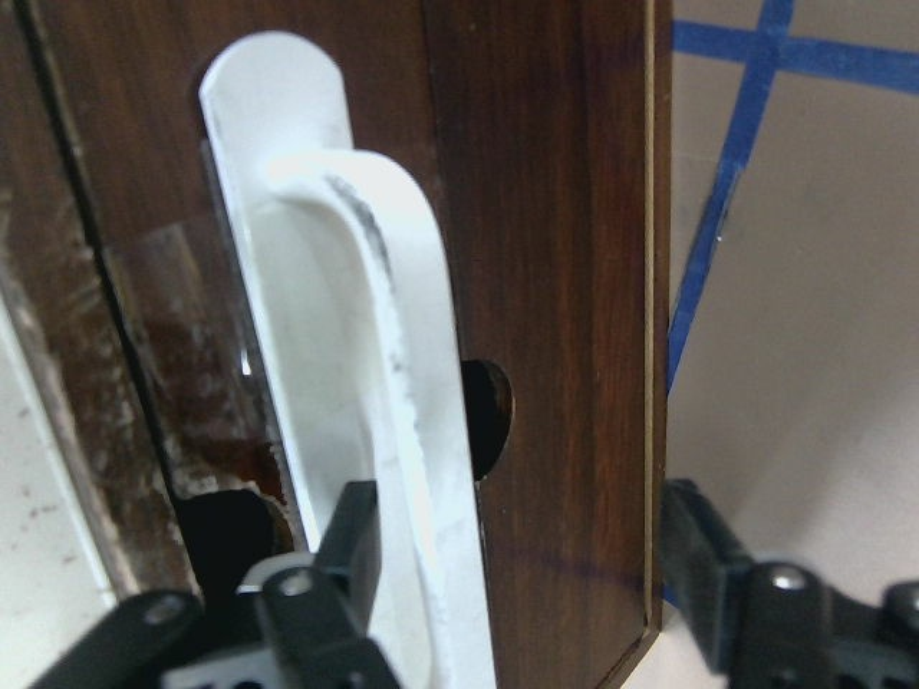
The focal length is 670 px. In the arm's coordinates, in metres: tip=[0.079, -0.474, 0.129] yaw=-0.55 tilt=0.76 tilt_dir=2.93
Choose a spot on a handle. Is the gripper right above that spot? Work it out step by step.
Handle: pixel (389, 373)
Where the gripper would land: (519, 504)
Offset right in the picture ≈ -0.004 m
Offset up in the picture ≈ 0.047 m
Picture right, in the arm's axes = (cos(yaw), sin(yaw)) = (cos(-0.55), sin(-0.55)) = (0.853, -0.523)
Picture up, in the arm's axes = (-sin(yaw), cos(yaw)) = (0.523, 0.853)
Move = offset right × picture right + offset up × picture up = -0.004 × (0.853, -0.523) + 0.047 × (0.523, 0.853) = (0.021, 0.042) m
Target = tip + move = (0.079, -0.474) + (0.021, 0.042) = (0.100, -0.432) m
Length of the move = √(0.021² + 0.042²) = 0.047 m
Lined up (within 0.02 m)? 0.047 ≥ 0.02, so no
